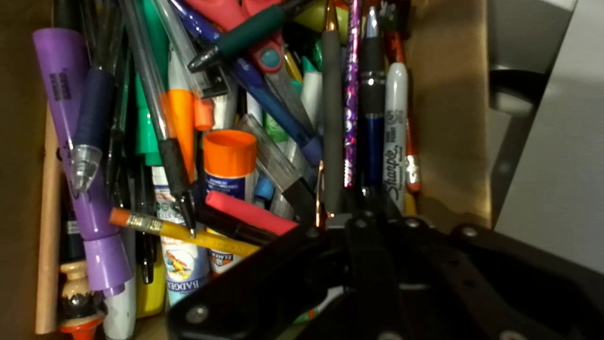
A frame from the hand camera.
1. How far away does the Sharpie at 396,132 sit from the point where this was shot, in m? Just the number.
0.176
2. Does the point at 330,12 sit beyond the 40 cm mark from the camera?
No
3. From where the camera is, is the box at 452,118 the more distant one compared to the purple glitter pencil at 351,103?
No
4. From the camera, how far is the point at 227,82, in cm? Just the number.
18.2
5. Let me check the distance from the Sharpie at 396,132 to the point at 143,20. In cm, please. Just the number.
13.8
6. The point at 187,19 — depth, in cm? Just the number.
16.7
